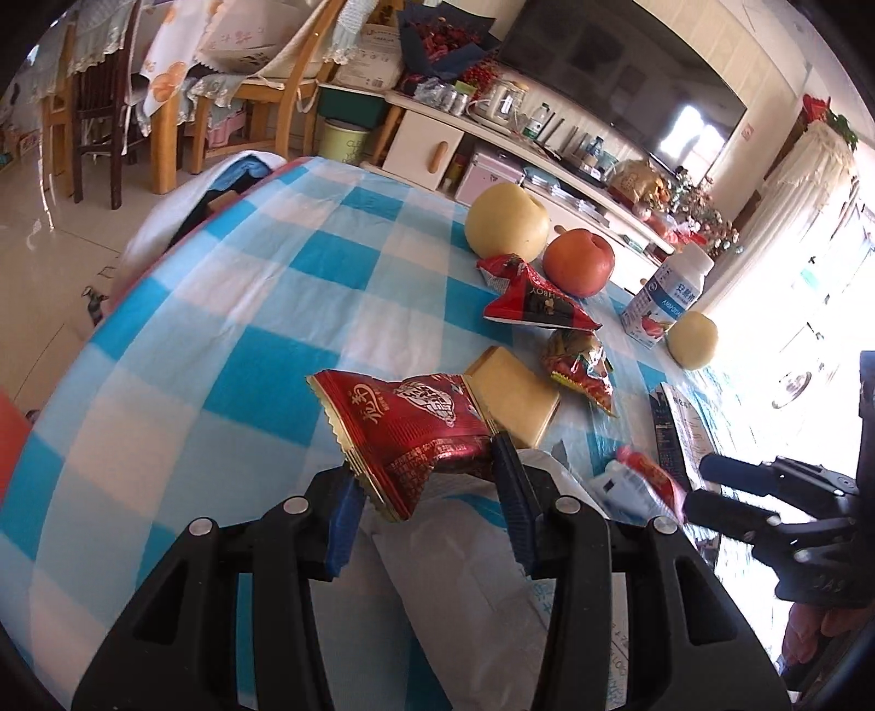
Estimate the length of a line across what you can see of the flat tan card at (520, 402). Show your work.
Real span ≈ 5.9 cm
Opposite edges: (471, 364), (547, 424)
Span in the image = √((547 - 471)² + (424 - 364)²) = 97 px
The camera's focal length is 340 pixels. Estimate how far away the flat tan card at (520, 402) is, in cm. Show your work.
Distance from the camera = focal length × real span / span in the image = 340 × 5.9 / 97 = 20.7 cm
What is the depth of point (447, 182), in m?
1.272
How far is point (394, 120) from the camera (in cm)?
108.0
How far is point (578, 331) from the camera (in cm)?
21.6
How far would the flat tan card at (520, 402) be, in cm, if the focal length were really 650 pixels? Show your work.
Distance from the camera = focal length × real span / span in the image = 650 × 5.9 / 97 = 39.5 cm
